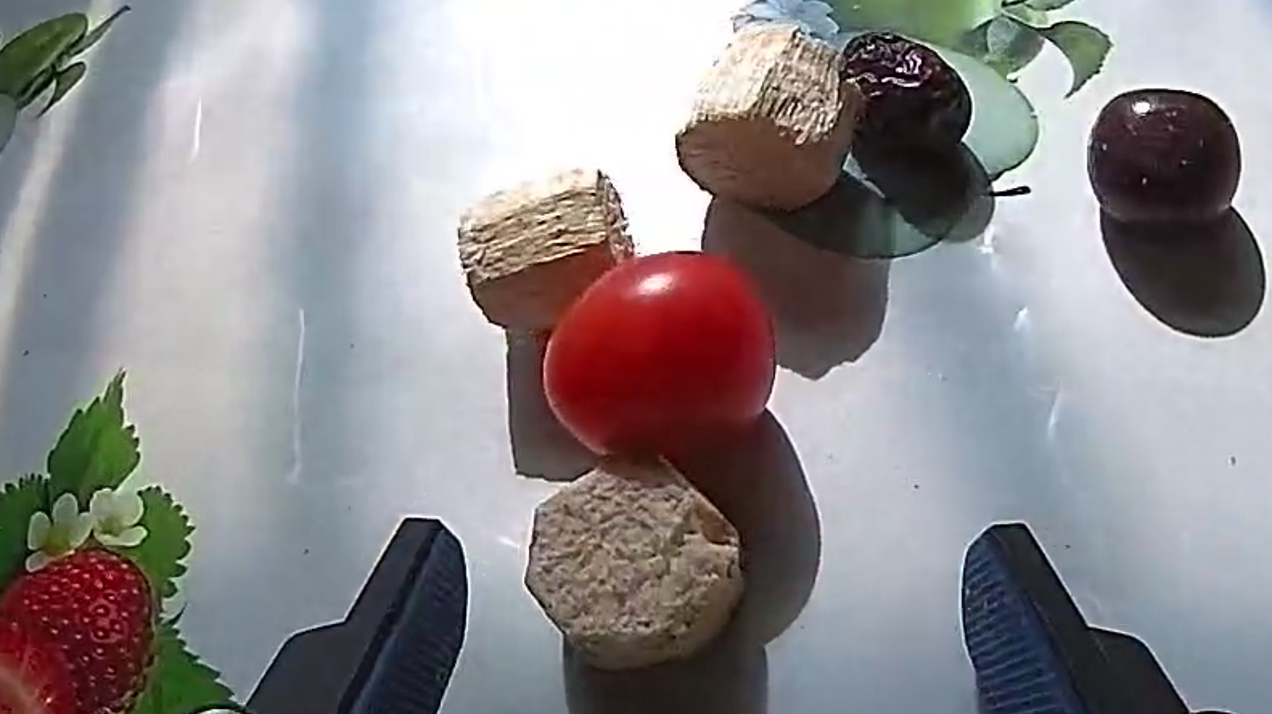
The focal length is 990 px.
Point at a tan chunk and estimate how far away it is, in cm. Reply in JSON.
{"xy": [632, 581], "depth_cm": 11.7}
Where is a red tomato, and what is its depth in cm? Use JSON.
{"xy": [661, 352], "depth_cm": 12.8}
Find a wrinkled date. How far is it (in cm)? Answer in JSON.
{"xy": [910, 90], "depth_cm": 16.2}
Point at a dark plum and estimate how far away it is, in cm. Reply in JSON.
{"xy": [1163, 155], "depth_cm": 14.4}
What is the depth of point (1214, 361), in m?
0.140
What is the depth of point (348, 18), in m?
0.226
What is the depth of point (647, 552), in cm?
11.9
